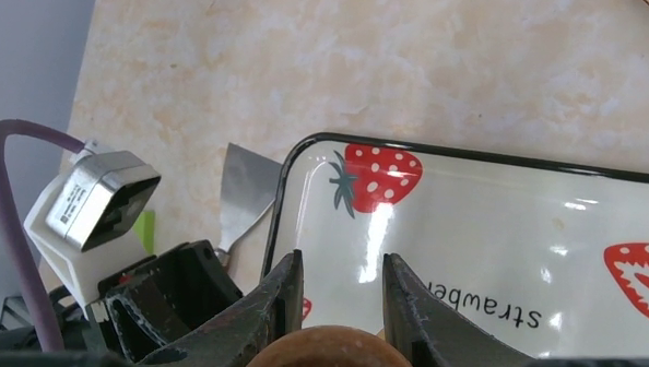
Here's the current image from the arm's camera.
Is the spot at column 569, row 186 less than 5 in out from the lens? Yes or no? No.
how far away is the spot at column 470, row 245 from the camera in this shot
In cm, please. Approximately 33 cm.
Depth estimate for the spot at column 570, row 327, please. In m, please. It's roughly 0.29 m from the lens.
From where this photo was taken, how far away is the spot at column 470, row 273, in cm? It's roughly 33 cm from the lens.
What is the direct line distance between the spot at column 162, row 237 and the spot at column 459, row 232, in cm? About 34 cm, straight-line.
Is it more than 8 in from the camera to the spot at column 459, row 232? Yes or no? Yes.
